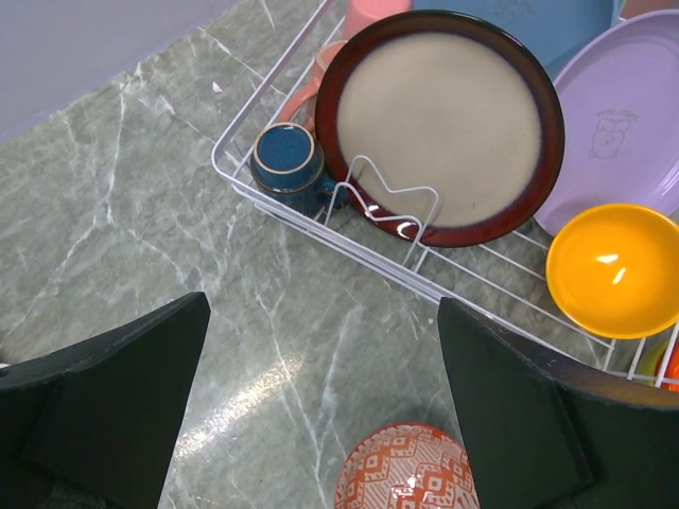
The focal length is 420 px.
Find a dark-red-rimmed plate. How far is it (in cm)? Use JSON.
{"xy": [432, 94], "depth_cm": 31.7}
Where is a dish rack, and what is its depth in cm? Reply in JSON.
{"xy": [435, 273], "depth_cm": 42.1}
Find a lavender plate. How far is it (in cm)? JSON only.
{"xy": [619, 89], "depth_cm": 35.4}
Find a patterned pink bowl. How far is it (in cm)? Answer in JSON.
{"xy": [406, 466], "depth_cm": 36.2}
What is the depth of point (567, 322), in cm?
40.8
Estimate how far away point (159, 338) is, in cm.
11.1
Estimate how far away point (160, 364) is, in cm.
11.2
